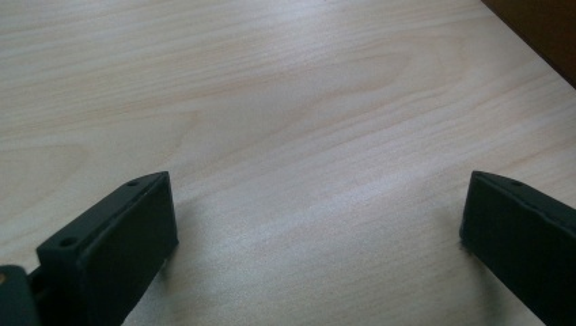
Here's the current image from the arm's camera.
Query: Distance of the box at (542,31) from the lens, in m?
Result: 0.131 m.
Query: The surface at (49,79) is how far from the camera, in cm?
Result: 12.7 cm.
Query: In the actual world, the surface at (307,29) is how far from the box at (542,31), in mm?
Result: 105 mm.
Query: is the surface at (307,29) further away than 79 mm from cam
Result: Yes.
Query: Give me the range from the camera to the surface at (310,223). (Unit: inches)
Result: 3.9 in.
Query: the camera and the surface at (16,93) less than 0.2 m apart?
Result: Yes.
